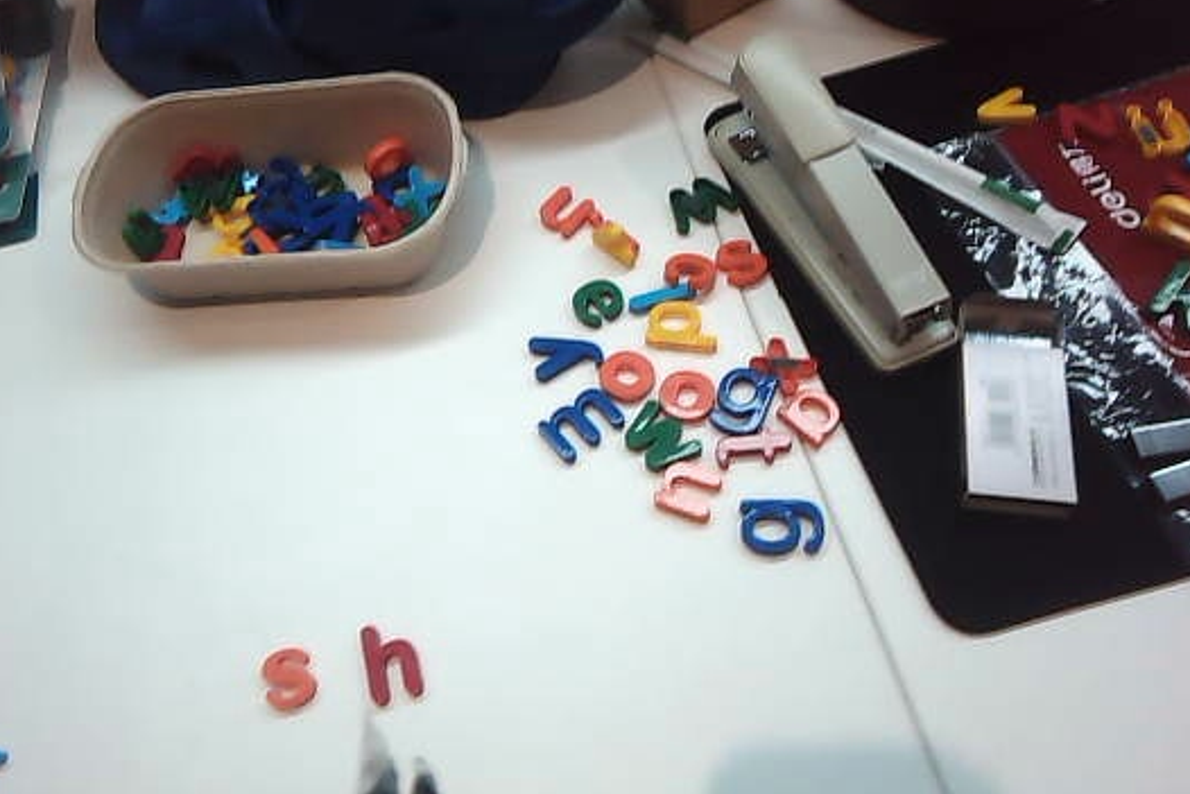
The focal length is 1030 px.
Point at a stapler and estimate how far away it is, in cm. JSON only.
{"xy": [788, 150], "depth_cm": 44.7}
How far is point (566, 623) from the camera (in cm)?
40.6
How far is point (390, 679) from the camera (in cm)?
40.6
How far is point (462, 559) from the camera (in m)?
0.427
